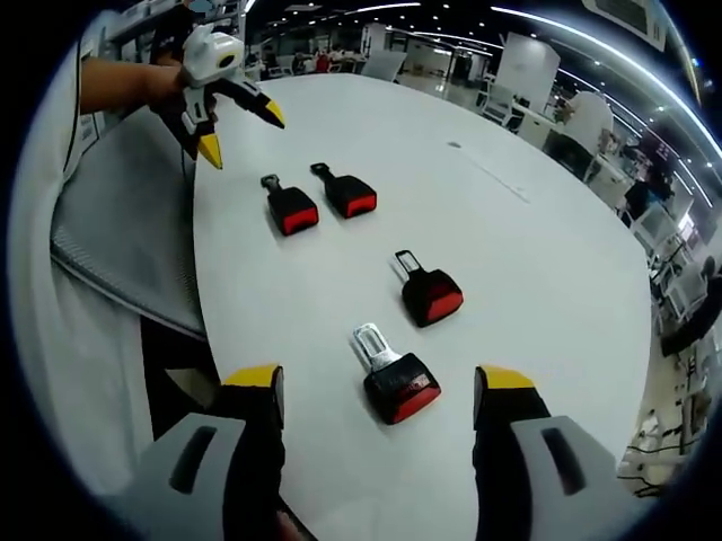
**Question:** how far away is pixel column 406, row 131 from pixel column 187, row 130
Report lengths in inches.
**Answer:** That's roughly 22.8 in.

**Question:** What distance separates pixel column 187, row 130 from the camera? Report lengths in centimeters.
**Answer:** It's 20.7 cm away.

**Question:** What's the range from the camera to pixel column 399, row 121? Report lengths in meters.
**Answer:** Estimated at 0.655 m.

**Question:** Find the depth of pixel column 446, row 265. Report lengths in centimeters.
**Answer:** Roughly 29.3 cm.

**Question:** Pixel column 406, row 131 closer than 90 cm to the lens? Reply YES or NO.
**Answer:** YES

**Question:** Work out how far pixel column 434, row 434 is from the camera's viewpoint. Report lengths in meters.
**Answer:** Roughly 0.166 m from the viewpoint.

